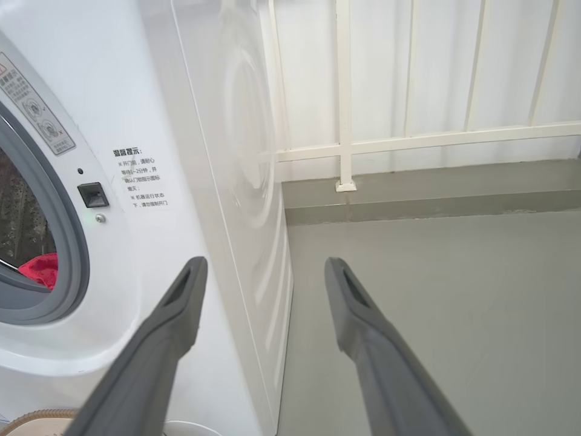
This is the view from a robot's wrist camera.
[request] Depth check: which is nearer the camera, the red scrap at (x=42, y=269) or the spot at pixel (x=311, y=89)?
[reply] The red scrap at (x=42, y=269)
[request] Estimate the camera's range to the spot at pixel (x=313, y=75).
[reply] Around 113.1 cm
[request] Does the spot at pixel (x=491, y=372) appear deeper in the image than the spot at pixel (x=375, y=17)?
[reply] No
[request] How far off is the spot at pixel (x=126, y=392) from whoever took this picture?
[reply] Around 5.4 cm
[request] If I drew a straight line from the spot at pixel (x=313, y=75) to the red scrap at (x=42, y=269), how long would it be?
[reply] Around 105.6 cm
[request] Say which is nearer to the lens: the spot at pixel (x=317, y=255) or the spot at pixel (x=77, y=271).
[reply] The spot at pixel (x=77, y=271)
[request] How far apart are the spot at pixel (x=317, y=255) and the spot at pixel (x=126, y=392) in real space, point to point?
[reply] Around 91.8 cm
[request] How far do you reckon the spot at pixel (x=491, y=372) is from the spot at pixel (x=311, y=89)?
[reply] Around 100.7 cm
